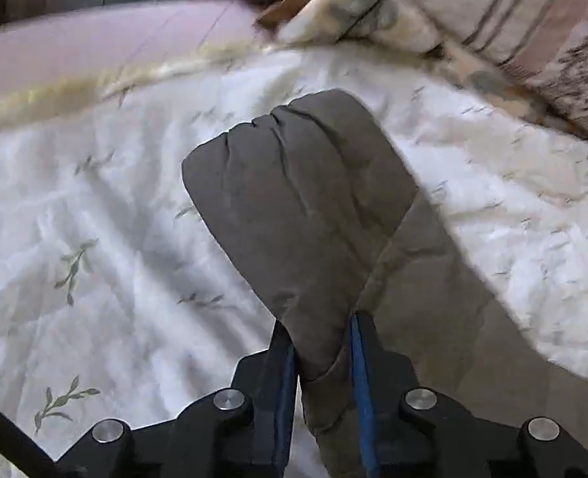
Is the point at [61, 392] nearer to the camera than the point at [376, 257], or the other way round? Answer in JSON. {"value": "point at [61, 392]"}
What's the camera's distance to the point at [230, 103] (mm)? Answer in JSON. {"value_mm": 219}
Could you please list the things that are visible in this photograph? The photograph shows a grey-brown fabric item, a white cloth with a leafy print, other patterned fabric in the background, and dark gripper parts with round metallic fasteners.
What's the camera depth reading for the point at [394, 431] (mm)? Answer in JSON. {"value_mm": 71}
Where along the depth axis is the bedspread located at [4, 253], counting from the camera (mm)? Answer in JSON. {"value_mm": 118}
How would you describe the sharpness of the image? Somewhat soft, with a blurred background.
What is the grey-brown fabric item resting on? The grey-brown fabric item is resting on a white cloth with a leafy print.
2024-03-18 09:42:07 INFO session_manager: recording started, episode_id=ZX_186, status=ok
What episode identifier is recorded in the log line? ZX_186
